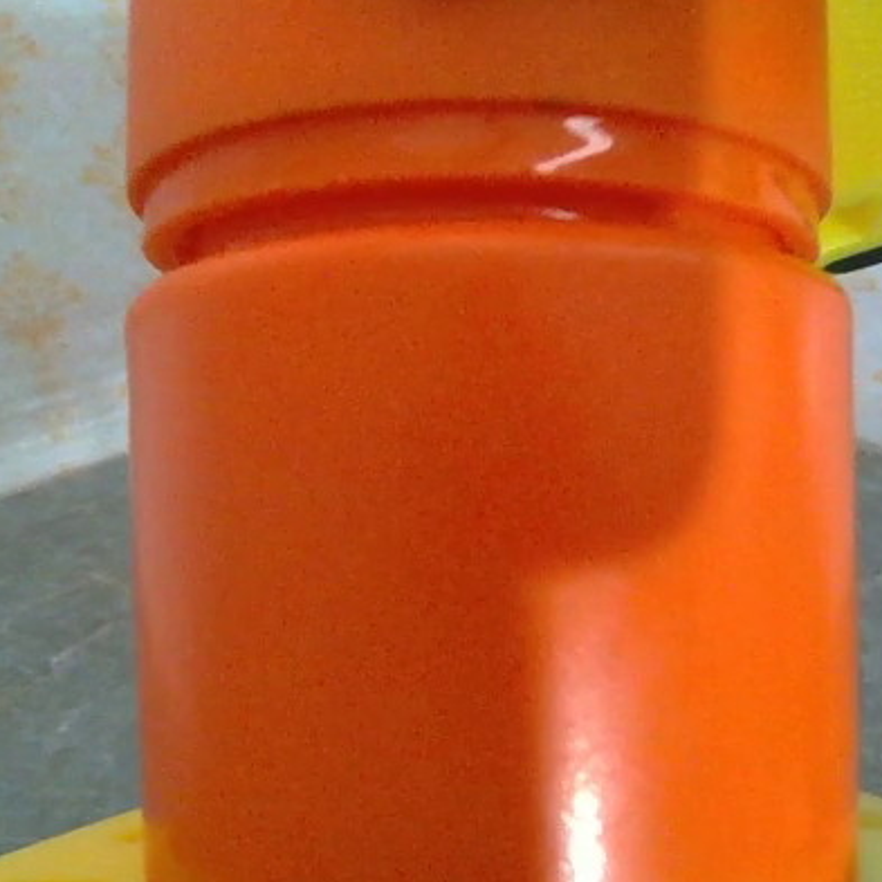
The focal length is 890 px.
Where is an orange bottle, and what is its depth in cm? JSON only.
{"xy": [488, 337], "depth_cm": 4.8}
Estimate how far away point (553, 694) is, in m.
0.049
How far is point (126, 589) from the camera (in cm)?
41.7
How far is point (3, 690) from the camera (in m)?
0.352
